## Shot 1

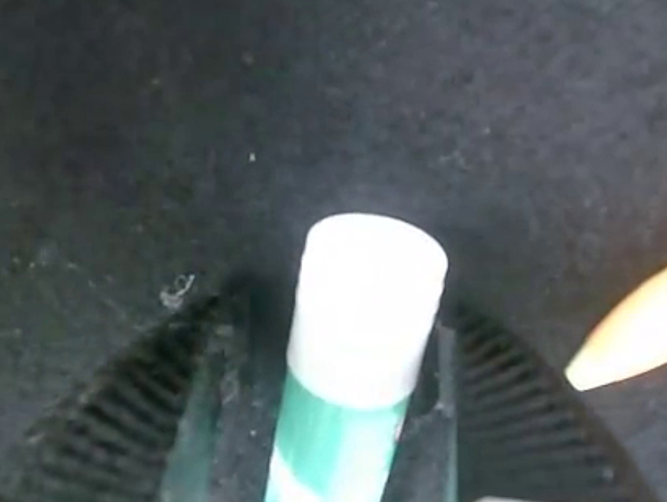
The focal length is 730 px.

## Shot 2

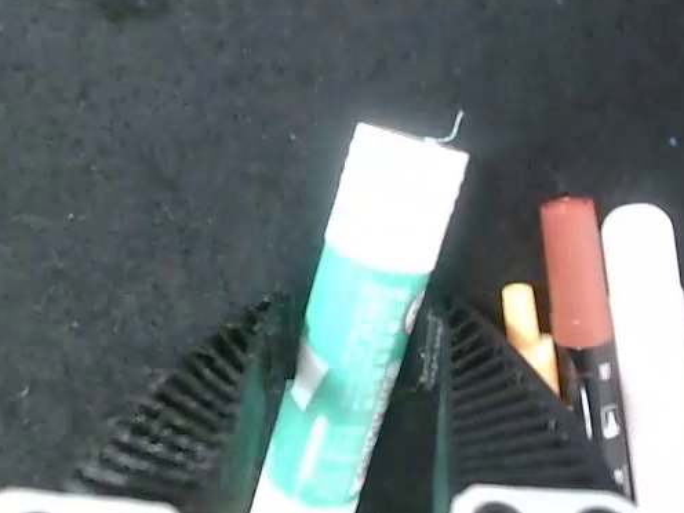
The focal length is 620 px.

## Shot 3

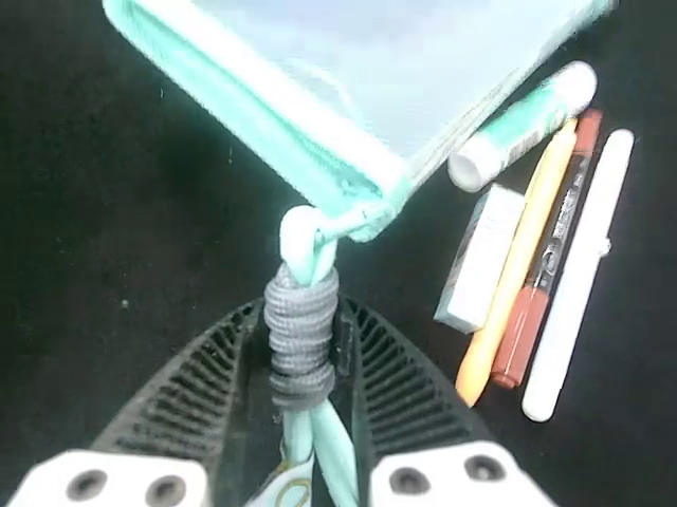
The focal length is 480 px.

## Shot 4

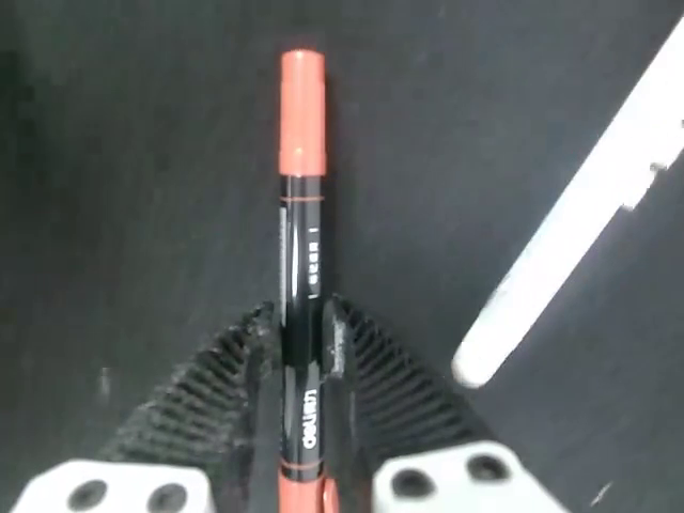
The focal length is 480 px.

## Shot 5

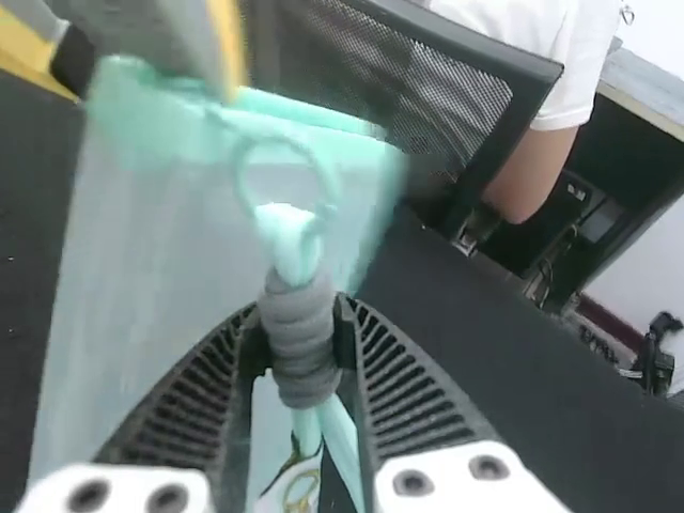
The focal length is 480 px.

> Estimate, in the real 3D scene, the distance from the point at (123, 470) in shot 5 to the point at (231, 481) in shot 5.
0.021 m.
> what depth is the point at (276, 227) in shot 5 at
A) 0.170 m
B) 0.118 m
B) 0.118 m
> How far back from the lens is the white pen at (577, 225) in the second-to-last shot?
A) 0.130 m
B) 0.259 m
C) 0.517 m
A) 0.130 m
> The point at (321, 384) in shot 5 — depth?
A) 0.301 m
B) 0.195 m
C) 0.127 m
C) 0.127 m
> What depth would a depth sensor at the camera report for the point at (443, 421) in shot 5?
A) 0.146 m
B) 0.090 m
B) 0.090 m
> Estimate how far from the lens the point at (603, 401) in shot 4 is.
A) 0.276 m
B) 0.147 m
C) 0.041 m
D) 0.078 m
B) 0.147 m
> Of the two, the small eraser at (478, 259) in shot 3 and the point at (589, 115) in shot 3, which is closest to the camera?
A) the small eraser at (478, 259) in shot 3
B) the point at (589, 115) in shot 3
A) the small eraser at (478, 259) in shot 3
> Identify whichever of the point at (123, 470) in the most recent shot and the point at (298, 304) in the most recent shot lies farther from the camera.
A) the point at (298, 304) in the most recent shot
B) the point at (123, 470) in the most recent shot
A) the point at (298, 304) in the most recent shot
